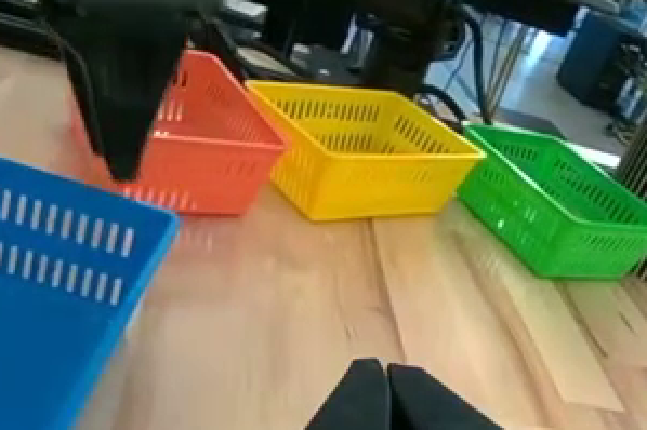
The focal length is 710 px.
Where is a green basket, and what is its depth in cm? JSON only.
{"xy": [574, 225], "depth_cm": 47.2}
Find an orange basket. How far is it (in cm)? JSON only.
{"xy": [213, 152], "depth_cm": 39.8}
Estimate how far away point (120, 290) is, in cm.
33.1
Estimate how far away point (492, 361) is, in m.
0.400
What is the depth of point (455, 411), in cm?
8.7
